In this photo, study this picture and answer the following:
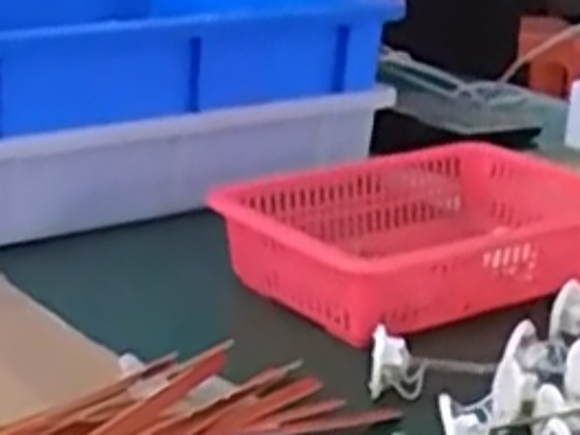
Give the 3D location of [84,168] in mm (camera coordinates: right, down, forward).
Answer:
(-138, -33, 831)

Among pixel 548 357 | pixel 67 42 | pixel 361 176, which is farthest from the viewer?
pixel 361 176

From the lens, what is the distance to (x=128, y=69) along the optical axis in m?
0.846

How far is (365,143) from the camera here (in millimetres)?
999

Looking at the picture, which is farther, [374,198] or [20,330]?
[374,198]

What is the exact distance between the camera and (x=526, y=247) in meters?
0.763

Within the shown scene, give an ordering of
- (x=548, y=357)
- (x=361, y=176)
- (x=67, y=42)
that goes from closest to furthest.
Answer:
(x=548, y=357) < (x=67, y=42) < (x=361, y=176)

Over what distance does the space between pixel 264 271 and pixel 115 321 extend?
0.152m

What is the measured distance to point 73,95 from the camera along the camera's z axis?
842 mm

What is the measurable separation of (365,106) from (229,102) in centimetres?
11.3

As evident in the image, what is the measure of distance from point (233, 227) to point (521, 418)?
0.233m

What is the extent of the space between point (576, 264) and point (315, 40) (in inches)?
10.16

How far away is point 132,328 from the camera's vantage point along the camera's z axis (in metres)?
0.918

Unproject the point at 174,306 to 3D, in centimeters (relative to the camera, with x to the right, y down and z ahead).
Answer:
(-8.6, 6.6, 92.4)

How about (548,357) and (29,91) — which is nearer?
(548,357)

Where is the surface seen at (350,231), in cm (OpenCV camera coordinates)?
(4.2, 1.0, 88.8)

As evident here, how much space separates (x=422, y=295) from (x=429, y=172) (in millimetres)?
185

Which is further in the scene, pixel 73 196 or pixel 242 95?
pixel 242 95

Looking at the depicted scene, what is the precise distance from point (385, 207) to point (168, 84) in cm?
17.7

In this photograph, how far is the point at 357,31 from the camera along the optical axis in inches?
37.18

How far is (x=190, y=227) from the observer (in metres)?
0.906

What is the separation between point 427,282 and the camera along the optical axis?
73.1 cm

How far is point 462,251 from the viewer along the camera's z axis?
2.422 ft
